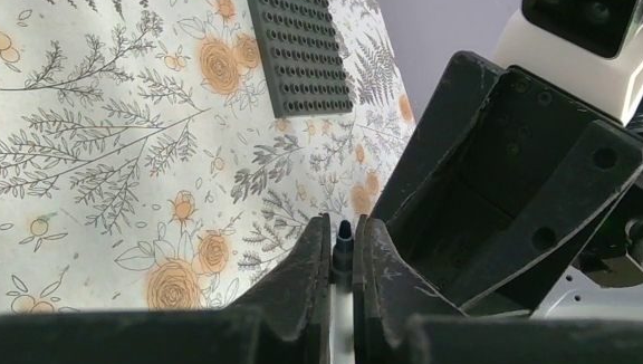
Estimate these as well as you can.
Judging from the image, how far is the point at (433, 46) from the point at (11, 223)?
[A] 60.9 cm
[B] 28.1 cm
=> [A] 60.9 cm
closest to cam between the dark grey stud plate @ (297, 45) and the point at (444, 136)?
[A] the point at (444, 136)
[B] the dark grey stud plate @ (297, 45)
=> [A] the point at (444, 136)
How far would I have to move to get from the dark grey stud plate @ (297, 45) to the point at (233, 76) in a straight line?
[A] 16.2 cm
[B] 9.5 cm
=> [B] 9.5 cm
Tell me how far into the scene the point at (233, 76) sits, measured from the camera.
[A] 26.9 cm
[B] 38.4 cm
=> [B] 38.4 cm
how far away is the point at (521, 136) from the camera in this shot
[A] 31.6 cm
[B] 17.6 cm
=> [B] 17.6 cm
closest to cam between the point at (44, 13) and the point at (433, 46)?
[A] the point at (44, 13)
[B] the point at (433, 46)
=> [A] the point at (44, 13)
